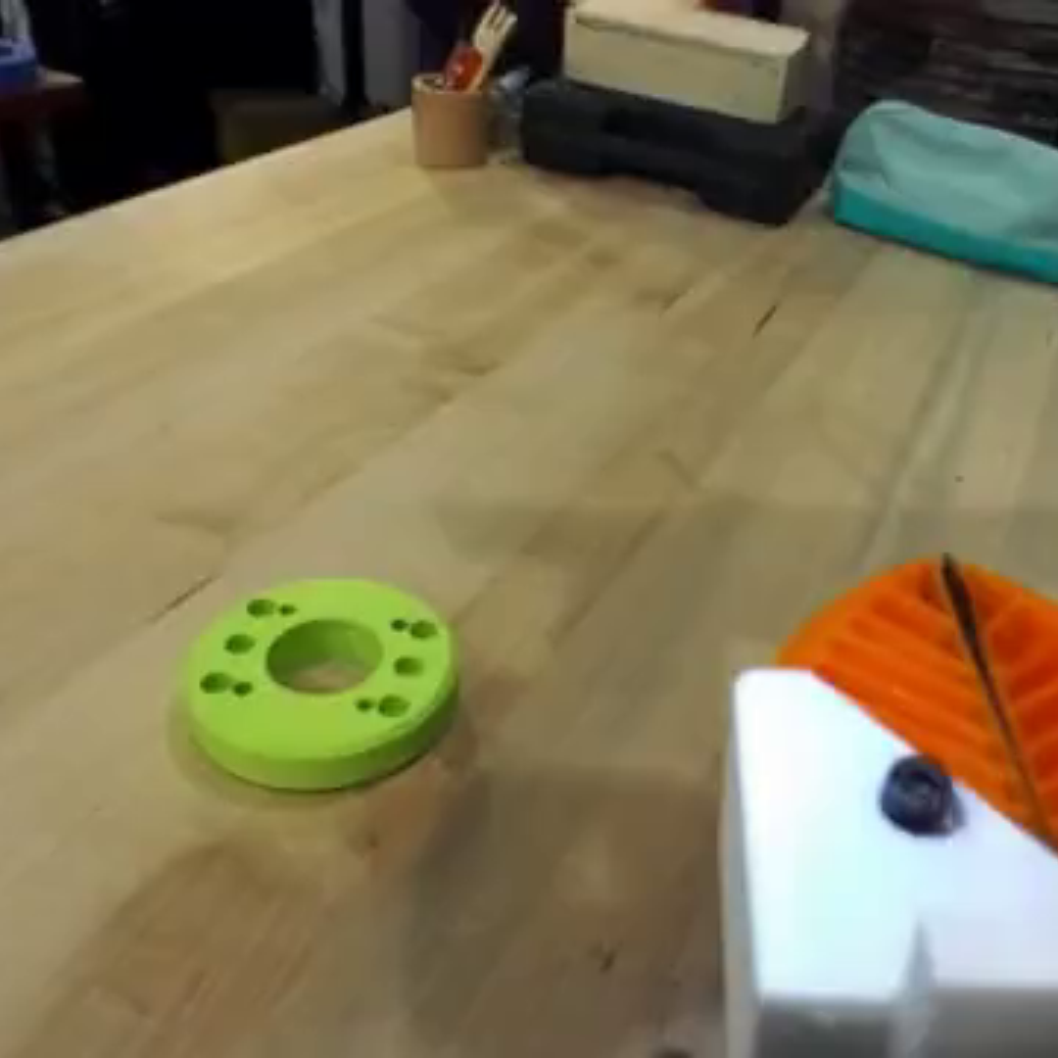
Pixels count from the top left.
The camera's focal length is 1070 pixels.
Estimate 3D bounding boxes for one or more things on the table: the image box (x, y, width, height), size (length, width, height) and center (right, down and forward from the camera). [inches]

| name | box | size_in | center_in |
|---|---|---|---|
| green plastic ring | [182, 579, 274, 212] | [3.4, 3.2, 0.8] | [-2.7, 2.2, 14.8] |

